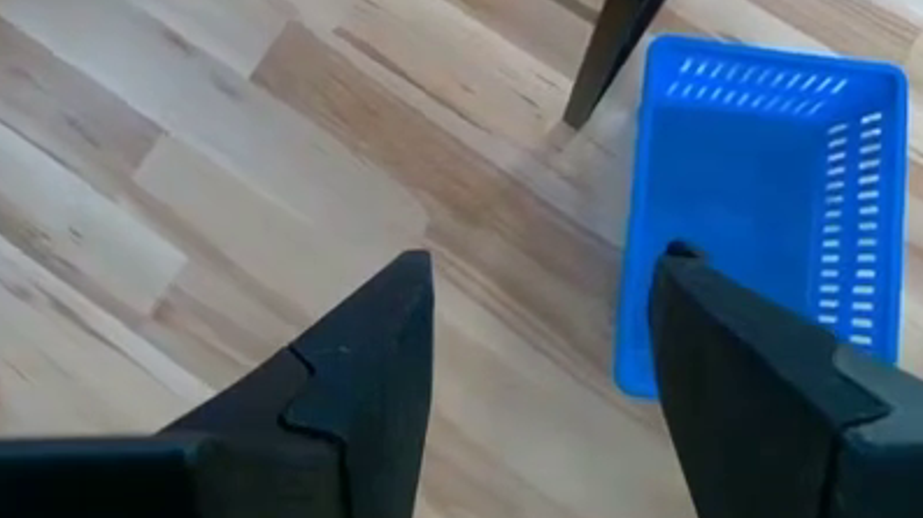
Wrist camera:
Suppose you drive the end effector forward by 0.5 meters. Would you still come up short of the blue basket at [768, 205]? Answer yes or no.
no

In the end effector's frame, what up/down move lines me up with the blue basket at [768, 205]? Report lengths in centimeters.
down: 10.0 centimeters

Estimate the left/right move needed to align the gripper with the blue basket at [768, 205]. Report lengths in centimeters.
right: 13.3 centimeters

